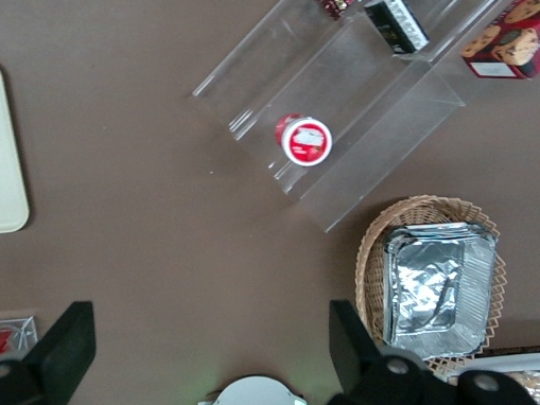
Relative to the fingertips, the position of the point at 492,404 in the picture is lower.
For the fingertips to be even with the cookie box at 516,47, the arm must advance 0.261 metres.
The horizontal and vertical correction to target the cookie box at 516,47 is 0.278 metres right and 0.135 metres up.
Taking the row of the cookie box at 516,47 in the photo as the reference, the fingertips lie below it.
